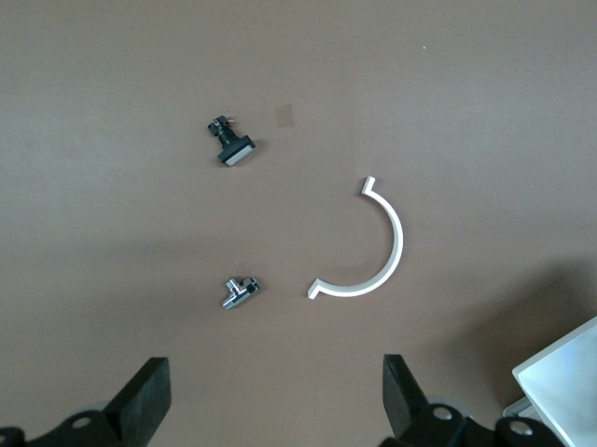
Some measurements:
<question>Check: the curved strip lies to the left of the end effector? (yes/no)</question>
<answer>No.</answer>
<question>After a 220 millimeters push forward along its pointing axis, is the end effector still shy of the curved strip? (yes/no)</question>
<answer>Yes.</answer>
